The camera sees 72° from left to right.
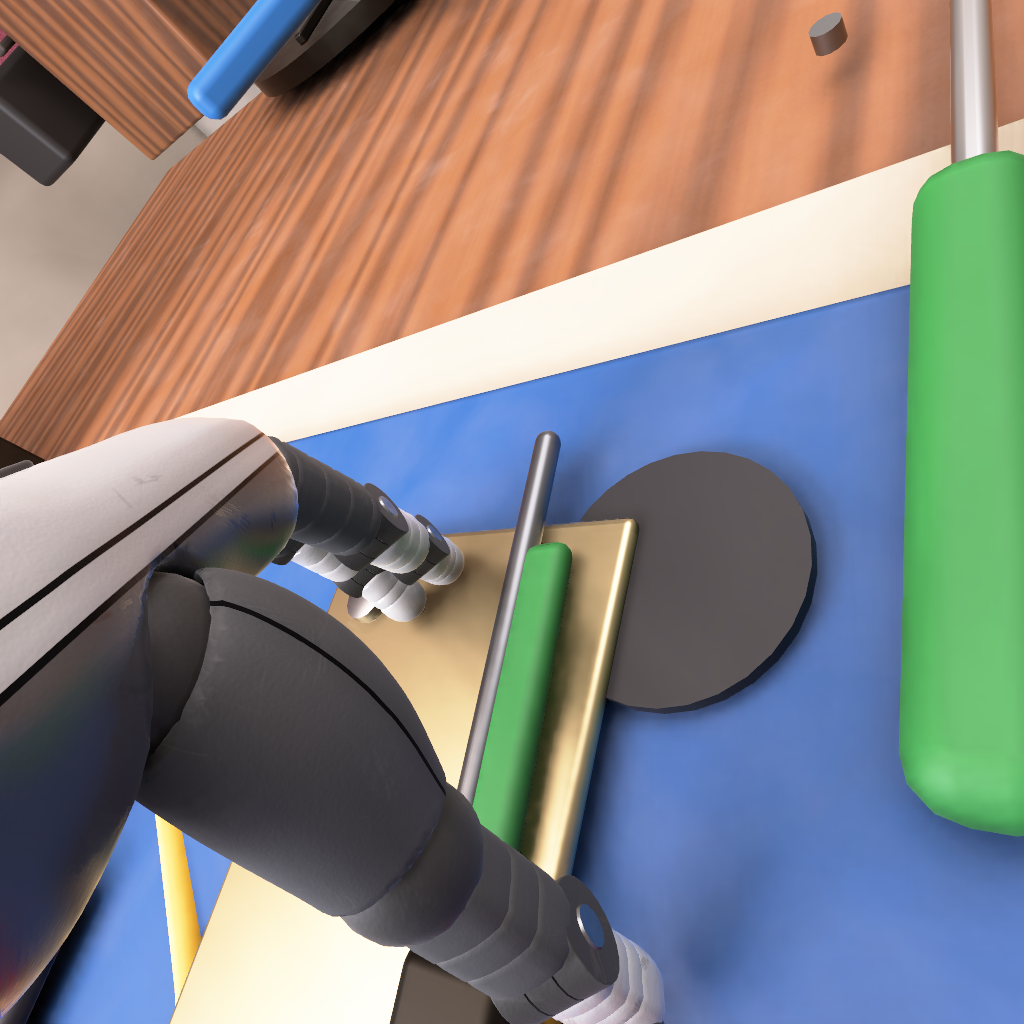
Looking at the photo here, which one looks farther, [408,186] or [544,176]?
[408,186]

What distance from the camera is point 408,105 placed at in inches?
23.74

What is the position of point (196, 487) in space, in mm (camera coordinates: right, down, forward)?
(-43, -3, 97)

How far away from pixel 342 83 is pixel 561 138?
52.5 cm

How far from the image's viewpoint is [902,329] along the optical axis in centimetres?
17.6

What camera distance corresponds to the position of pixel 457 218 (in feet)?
1.411

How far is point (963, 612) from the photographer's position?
11.7 cm

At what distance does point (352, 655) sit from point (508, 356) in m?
0.245

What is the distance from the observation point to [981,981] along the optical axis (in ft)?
0.363

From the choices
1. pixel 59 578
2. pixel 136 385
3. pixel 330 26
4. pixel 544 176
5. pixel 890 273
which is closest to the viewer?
pixel 59 578

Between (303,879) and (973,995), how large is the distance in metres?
0.105

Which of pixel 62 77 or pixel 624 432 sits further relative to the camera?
pixel 62 77

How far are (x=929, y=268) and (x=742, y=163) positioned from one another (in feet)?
0.525

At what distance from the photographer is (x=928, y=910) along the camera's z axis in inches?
4.68

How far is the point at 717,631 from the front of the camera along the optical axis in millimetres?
161

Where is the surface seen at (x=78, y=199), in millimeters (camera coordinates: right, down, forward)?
(-1152, -831, 1883)

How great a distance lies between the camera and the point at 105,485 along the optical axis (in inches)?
3.32

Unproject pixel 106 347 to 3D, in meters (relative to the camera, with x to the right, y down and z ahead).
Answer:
(-0.495, -0.201, 0.864)

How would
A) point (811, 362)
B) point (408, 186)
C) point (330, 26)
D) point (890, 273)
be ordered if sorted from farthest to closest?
point (330, 26) → point (408, 186) → point (890, 273) → point (811, 362)

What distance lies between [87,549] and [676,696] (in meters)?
0.124

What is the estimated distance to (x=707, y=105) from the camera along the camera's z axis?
32.5 cm

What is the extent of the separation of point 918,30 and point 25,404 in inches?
44.28

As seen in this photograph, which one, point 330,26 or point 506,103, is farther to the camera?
point 330,26
